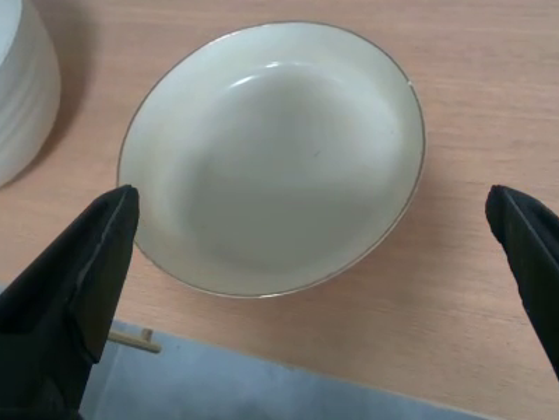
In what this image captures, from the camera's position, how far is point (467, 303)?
0.187 meters

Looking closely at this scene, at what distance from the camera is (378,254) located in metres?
0.203

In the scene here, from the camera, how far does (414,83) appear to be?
24.4 cm

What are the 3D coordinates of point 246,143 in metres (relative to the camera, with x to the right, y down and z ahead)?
(-0.017, -0.035, 0.243)

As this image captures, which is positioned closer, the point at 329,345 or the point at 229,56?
the point at 329,345

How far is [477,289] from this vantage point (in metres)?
0.188

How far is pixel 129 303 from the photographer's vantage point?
0.697ft

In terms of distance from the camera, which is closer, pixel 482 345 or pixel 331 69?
pixel 482 345

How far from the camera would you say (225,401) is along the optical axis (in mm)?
950

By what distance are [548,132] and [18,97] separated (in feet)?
0.838

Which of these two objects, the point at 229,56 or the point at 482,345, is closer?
the point at 482,345

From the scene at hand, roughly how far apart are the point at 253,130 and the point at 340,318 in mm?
110

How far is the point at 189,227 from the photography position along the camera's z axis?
0.741 feet

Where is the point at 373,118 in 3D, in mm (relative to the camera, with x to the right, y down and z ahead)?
(48, -47, 234)

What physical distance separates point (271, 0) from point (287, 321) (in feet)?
0.683

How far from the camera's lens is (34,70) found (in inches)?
9.06

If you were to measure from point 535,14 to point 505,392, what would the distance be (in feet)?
0.668

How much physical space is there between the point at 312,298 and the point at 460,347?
2.45 inches

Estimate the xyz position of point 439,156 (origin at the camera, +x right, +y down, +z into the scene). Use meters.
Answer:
(0.077, -0.026, 0.220)

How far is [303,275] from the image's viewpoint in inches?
7.98

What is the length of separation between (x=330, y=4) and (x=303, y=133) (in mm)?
99
